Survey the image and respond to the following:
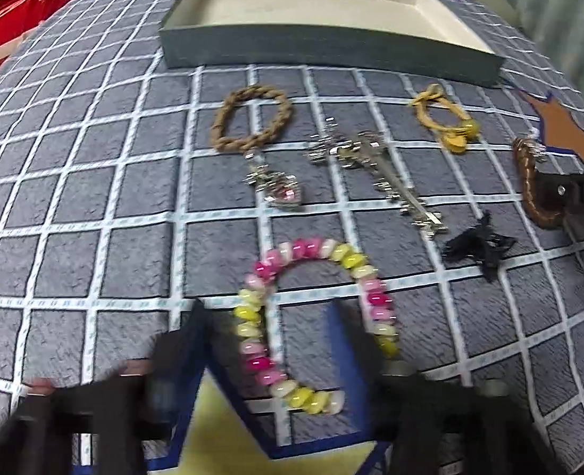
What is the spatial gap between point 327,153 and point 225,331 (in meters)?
0.11

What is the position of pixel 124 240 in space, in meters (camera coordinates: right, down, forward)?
(-0.079, 0.002, 0.141)

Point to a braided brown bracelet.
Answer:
[252, 115]

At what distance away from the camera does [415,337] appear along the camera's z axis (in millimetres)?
127

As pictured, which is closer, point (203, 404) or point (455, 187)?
point (203, 404)

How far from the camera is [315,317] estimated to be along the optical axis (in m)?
0.13

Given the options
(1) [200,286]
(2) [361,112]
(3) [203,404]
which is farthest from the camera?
(2) [361,112]

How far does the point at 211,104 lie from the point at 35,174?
12.5 cm

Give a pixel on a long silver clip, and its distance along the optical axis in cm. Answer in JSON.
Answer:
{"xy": [386, 177], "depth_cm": 16.7}

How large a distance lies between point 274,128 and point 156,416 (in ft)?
0.51

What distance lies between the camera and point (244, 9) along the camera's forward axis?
11.04 inches

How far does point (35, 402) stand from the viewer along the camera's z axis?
56mm

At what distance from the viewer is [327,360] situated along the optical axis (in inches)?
4.75

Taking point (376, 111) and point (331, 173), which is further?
point (376, 111)

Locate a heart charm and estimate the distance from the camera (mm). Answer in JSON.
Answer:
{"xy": [280, 185], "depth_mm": 160}

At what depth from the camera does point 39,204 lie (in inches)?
5.79

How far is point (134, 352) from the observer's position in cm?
11.5

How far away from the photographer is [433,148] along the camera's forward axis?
187 mm

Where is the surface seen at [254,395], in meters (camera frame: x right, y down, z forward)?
(-0.013, 0.059, 0.112)

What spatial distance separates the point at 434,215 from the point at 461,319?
0.05 metres
